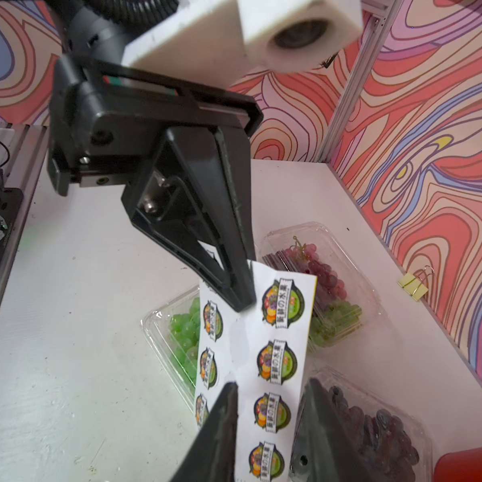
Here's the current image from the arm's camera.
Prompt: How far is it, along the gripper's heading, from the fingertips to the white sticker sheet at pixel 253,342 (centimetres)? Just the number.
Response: 4

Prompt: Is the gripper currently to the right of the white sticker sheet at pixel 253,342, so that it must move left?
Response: Yep

